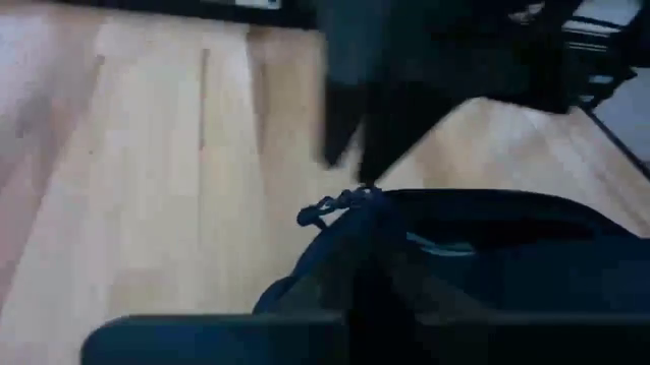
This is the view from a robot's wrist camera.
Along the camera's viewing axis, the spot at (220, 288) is 0.20 m out.
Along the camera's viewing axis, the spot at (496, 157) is 0.34 m out.
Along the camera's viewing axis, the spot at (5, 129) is 0.24 m out.
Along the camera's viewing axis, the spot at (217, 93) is 0.31 m out.
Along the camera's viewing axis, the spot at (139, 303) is 0.19 m out.
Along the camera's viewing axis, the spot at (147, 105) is 0.28 m out.
